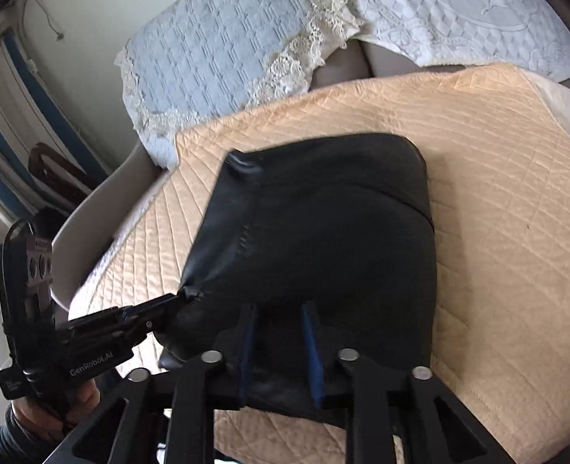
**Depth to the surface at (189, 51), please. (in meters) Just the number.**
0.478

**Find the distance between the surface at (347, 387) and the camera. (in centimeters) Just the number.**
6.2

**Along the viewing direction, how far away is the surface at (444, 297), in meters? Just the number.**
0.150

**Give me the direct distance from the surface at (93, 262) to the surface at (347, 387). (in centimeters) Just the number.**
68.9

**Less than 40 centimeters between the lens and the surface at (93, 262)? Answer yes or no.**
no

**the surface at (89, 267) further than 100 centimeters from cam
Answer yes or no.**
no

